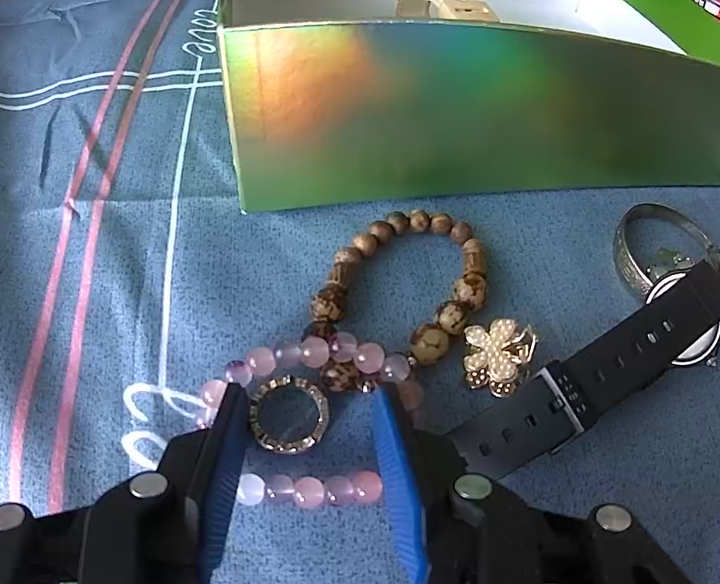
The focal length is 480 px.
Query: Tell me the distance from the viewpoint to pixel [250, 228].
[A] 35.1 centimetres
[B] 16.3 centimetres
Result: B
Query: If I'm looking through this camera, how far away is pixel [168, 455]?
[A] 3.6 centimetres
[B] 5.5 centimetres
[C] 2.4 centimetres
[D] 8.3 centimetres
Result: D
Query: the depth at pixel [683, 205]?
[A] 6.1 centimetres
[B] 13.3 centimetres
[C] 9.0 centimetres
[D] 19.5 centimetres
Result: D
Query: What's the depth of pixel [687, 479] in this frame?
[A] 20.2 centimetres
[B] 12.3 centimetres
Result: B
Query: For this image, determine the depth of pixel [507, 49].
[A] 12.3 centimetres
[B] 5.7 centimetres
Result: A
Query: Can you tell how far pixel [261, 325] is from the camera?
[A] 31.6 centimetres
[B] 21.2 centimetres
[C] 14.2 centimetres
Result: C
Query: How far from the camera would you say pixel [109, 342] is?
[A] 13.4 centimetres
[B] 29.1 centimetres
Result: A
